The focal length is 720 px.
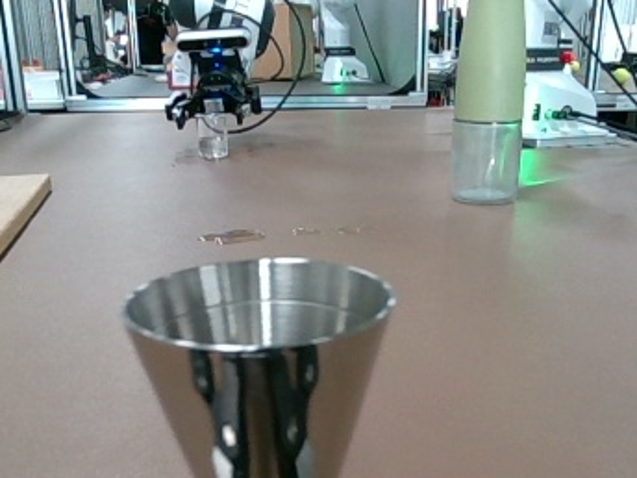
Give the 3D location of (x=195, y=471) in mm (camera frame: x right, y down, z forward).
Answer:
(-22, 42, 126)

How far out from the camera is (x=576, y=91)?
119.7cm

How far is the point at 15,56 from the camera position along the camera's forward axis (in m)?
1.765

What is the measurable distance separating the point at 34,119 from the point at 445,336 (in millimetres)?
1509

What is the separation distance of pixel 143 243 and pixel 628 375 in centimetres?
39.9

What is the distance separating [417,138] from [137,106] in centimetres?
135.3

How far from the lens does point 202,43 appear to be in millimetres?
1049

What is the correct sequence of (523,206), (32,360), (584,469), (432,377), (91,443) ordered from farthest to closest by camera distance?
1. (523,206)
2. (32,360)
3. (432,377)
4. (91,443)
5. (584,469)

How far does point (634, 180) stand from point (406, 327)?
569 millimetres

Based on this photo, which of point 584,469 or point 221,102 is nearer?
point 584,469

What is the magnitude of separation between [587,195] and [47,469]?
2.174ft

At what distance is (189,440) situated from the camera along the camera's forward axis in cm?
12.2

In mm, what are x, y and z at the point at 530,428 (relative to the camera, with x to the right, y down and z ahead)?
(91, 82, 302)

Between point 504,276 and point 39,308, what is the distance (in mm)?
315

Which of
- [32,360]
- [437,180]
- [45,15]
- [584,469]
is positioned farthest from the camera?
[45,15]

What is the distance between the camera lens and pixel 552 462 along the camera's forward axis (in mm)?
277

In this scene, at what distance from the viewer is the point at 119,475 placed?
272 mm

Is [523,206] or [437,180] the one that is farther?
[437,180]

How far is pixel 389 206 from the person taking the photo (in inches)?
29.33

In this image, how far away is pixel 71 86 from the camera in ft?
8.148

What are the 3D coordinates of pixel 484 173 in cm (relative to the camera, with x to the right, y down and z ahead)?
(17.1, -6.6, 74.7)

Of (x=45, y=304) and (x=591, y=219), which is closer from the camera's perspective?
(x=45, y=304)

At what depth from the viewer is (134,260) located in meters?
0.561
